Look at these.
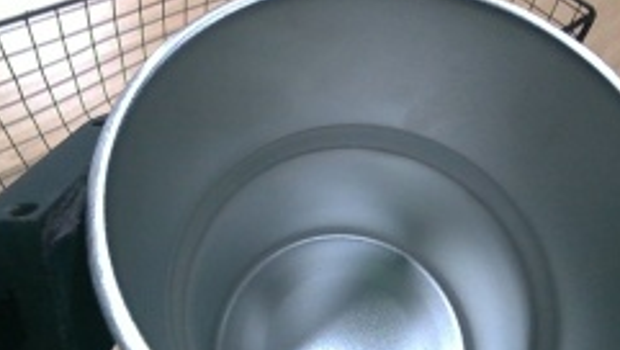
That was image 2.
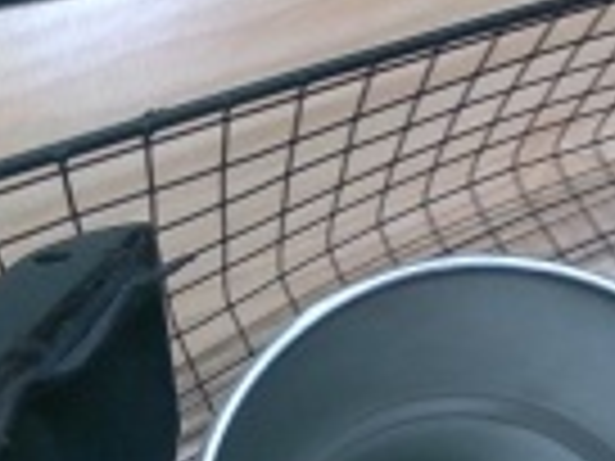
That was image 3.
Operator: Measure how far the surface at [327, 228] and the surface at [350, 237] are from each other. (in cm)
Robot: 0.6
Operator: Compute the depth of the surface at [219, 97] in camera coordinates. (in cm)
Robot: 15.9
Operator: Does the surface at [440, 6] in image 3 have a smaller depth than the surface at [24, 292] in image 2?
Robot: nope
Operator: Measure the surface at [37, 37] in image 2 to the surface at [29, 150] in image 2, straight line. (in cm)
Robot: 10.1
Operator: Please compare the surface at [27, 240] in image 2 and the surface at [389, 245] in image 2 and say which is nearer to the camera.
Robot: surface at [27, 240] in image 2
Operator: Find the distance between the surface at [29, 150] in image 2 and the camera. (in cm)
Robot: 29.8
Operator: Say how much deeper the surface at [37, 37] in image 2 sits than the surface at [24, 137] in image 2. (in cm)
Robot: 5.6
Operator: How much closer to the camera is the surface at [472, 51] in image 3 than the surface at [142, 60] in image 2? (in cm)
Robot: 6.6
